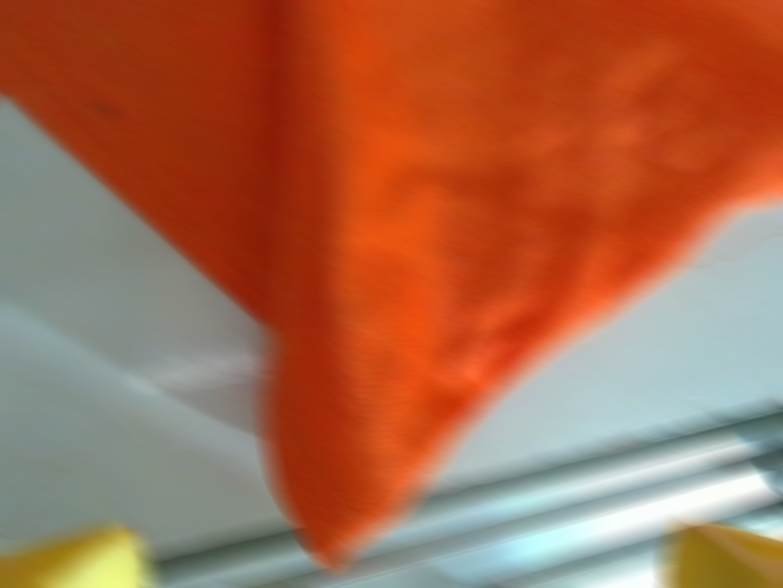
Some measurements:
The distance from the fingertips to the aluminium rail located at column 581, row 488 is 14.9 cm.
